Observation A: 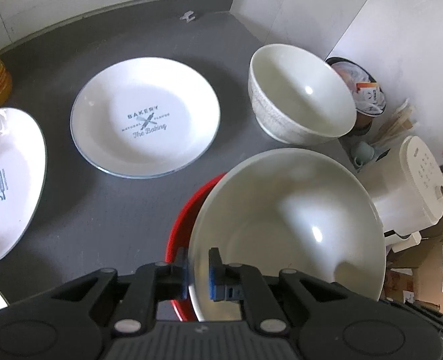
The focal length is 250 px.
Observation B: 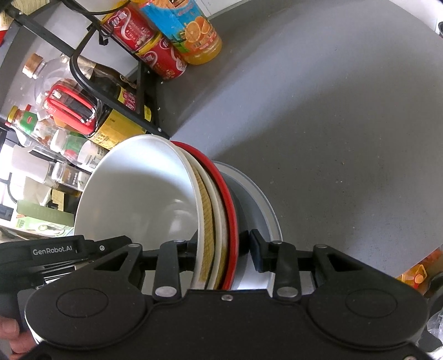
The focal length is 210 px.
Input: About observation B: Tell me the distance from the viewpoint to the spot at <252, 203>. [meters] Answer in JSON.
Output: {"answer_m": 0.158}
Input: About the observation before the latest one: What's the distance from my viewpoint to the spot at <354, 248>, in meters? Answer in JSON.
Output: {"answer_m": 0.183}
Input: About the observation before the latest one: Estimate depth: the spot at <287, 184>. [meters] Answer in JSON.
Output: {"answer_m": 0.193}
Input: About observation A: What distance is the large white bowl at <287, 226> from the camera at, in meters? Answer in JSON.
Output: {"answer_m": 0.211}
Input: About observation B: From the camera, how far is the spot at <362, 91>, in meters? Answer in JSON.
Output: {"answer_m": 0.202}
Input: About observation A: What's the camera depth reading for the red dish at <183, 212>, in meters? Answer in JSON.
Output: {"answer_m": 0.187}
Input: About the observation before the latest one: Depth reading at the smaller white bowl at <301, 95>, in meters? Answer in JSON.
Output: {"answer_m": 0.353}
